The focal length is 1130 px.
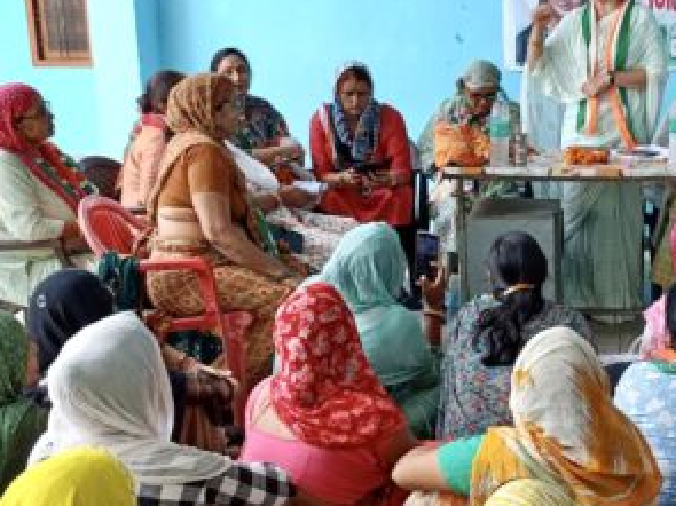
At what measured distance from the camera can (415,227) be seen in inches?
236

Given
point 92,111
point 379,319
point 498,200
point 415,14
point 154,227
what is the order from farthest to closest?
point 92,111 → point 415,14 → point 498,200 → point 154,227 → point 379,319

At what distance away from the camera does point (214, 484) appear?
8.38ft

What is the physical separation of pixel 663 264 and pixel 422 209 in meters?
1.45

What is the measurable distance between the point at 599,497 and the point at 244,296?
2.17 meters

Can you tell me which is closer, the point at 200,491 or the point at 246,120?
the point at 200,491

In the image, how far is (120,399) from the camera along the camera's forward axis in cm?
247

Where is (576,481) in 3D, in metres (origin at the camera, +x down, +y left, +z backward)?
(0.45, -0.47, -2.19)

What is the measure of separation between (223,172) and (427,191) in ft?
7.75

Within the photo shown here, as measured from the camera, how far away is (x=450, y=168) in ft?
16.2

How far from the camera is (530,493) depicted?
1643mm

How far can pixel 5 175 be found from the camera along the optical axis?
452cm

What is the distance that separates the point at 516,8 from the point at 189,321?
406cm

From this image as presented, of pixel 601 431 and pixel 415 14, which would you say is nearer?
pixel 601 431

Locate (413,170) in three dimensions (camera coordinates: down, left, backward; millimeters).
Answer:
(-425, -394, -5904)

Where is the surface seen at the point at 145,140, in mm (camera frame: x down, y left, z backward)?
(-467, 794, -5007)

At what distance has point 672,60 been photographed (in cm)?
702

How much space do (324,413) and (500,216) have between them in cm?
244

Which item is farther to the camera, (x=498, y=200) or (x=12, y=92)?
(x=498, y=200)

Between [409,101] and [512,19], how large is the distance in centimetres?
88

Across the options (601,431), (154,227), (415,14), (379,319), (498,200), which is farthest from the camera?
(415,14)

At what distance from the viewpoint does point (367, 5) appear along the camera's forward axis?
25.0 ft

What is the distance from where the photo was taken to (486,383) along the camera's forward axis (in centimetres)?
312
